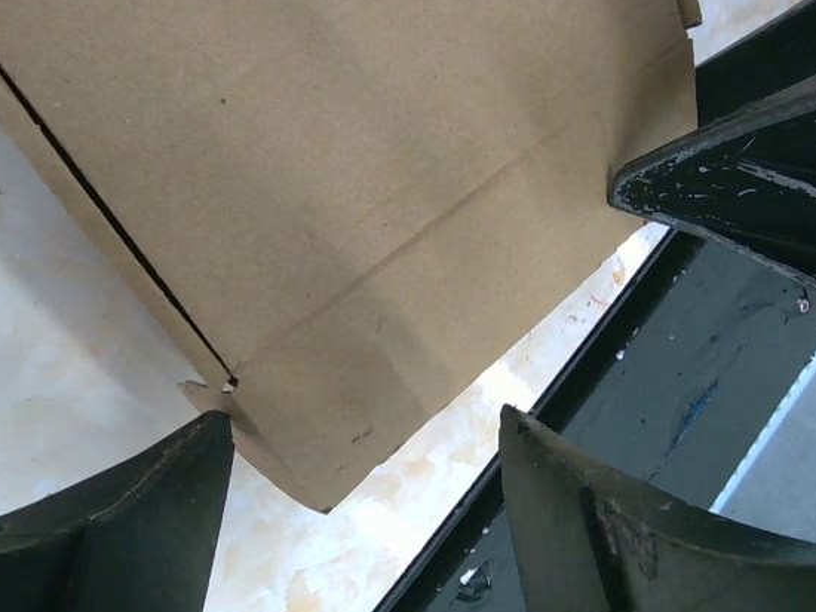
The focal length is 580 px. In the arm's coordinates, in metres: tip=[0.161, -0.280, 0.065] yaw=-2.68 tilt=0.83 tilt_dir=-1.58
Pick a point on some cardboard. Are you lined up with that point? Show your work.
Cardboard: pixel (346, 189)
Where the gripper would land if lowered vertically: (357, 421)
Error right in the picture ~ -0.005 m
Error up in the picture ~ 0.058 m
Picture right, in the arm's axes = (cos(yaw), sin(yaw)) = (cos(-2.68), sin(-2.68)) = (-0.895, -0.445)
Picture up, in the arm's axes = (-sin(yaw), cos(yaw)) = (0.445, -0.895)
Move = error right * picture right + error up * picture up = -0.005 * (-0.895, -0.445) + 0.058 * (0.445, -0.895) = (0.030, -0.050) m
Target = tip + move = (0.161, -0.280) + (0.030, -0.050) = (0.191, -0.330) m
Distance to move = sqrt(0.030**2 + (-0.050)**2) = 0.058 m
Lined up (within 0.02 m)? 0.058 >= 0.02, so no
